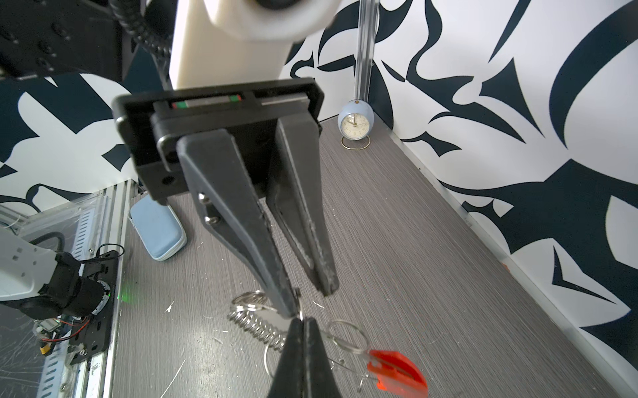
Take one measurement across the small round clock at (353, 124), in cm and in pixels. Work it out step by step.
Actual size: about 8.3 cm
Endpoints: (338, 124), (372, 124)
Size in the image = 372 - 338 = 34 px
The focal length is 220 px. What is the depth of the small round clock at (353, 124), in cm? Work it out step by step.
Depth = focal length * actual size / size in the image = 220 * 8.3 / 34 = 53.7 cm
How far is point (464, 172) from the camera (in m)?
0.462
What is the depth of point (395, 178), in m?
0.525
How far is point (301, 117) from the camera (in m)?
0.112
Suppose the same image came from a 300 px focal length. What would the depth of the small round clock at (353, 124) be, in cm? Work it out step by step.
Depth = focal length * actual size / size in the image = 300 * 8.3 / 34 = 73.2 cm
